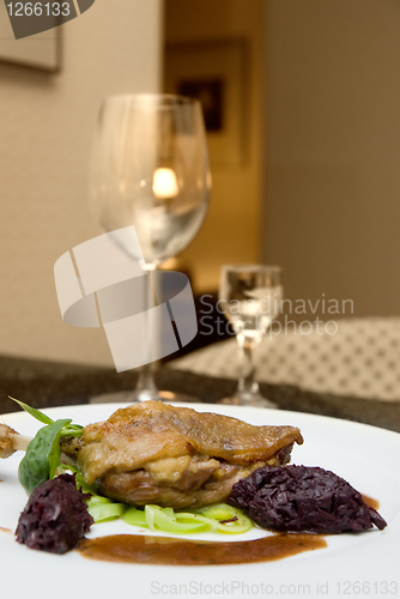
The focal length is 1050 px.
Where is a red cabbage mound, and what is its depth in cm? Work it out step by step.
Position in the image: (303, 501)
Opposite edges: (232, 489), (382, 518)
Apparent size = sqrt((382 - 232)^2 + (518 - 489)^2) = 153 px
Physical size ≈ 6.8 cm
Distance = focal length * physical size / apparent size = 1050 * 6.8 / 153 = 46.7 cm
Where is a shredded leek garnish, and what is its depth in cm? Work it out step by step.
Position in the image: (163, 516)
Opposite edges: (58, 471), (249, 528)
Apparent size = sqrt((249 - 58)^2 + (528 - 471)^2) = 199 px
Physical size ≈ 9.0 cm
Distance = focal length * physical size / apparent size = 1050 * 9.0 / 199 = 47.5 cm
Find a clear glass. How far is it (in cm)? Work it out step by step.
Position in the image: (150, 179)
Opposite edges: (150, 95), (155, 397)
Apparent size = sqrt((155 - 150)^2 + (397 - 95)^2) = 302 px
Physical size ≈ 20.8 cm
Distance = focal length * physical size / apparent size = 1050 * 20.8 / 302 = 72.3 cm
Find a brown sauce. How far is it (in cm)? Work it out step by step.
Position in the image: (195, 549)
Opposite edges: (78, 549), (325, 546)
Apparent size = sqrt((325 - 78)^2 + (549 - 546)^2) = 247 px
Physical size ≈ 10.1 cm
Distance = focal length * physical size / apparent size = 1050 * 10.1 / 247 = 42.9 cm
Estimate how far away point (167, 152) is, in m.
0.736
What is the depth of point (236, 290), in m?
0.742
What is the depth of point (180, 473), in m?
0.482
